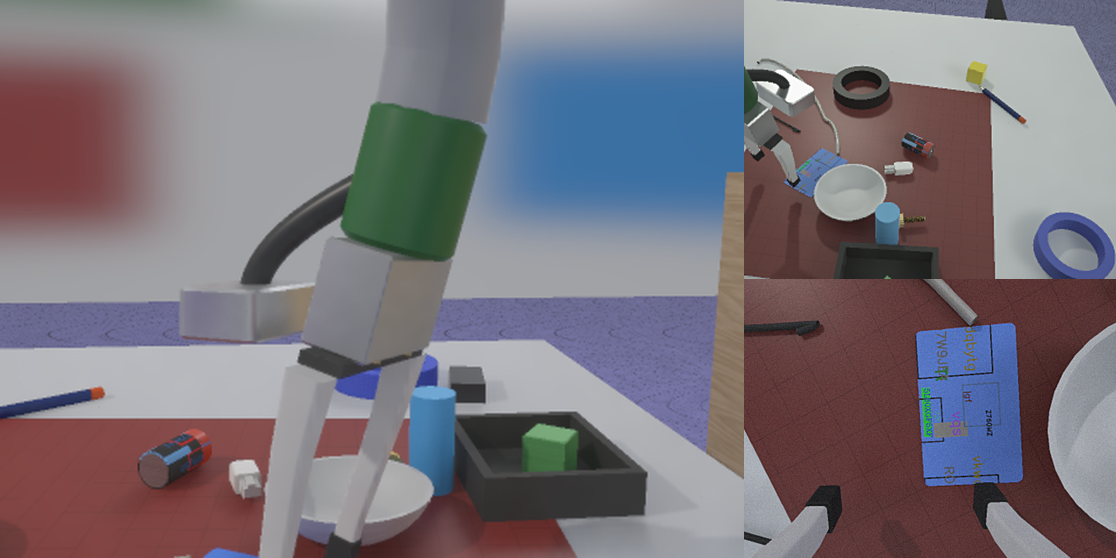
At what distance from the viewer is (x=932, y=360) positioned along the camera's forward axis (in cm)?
13.6

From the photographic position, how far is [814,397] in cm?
13.8

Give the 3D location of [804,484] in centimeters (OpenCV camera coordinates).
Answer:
(-7.4, 3.9, 13.6)

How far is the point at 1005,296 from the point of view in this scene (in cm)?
13.8

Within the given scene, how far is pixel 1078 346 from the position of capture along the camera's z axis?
0.136 meters

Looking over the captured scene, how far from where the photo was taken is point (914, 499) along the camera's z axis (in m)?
0.134

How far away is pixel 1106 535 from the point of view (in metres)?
0.132

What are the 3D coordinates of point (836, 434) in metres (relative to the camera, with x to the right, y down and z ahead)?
(-0.054, 0.009, 0.137)

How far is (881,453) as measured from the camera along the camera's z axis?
13.6 cm

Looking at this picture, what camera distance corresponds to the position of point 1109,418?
0.428 ft

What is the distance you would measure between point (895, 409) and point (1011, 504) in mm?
83

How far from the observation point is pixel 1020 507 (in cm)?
13.3

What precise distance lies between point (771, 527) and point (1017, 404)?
161 mm

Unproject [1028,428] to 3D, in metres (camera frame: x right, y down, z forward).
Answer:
(0.053, 0.006, 0.135)
